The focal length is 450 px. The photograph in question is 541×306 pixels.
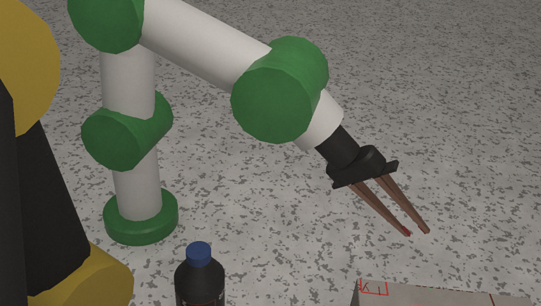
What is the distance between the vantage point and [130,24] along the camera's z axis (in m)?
0.51

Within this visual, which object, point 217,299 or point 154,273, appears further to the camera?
point 154,273

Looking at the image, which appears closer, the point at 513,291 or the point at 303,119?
the point at 303,119

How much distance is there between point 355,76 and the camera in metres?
1.31

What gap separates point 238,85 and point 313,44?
4.55 inches

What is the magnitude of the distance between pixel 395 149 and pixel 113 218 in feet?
2.00

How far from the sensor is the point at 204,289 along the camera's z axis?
1.751 feet

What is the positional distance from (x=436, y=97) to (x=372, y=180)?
45.6 centimetres

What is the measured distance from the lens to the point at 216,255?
719mm

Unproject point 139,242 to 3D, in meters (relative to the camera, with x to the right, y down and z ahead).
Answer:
(-0.208, 0.142, 0.716)

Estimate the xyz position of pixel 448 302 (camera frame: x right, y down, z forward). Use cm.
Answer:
(16.5, 13.9, 41.8)

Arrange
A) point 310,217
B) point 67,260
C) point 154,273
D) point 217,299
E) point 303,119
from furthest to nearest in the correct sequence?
point 310,217 > point 154,273 > point 217,299 > point 303,119 > point 67,260

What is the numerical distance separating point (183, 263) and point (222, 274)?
0.05m

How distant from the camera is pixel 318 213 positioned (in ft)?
2.68

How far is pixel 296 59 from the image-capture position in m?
0.49

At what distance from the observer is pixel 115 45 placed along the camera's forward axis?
533 millimetres

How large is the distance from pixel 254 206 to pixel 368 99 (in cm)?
52.9

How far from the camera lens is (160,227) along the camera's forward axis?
71.9 cm

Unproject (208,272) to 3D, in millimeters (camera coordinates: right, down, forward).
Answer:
(-74, 142, 536)

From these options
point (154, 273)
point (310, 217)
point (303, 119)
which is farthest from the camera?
point (310, 217)

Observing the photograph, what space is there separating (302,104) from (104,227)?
446 mm

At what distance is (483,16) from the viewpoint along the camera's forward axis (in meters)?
1.87

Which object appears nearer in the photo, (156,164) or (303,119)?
(303,119)
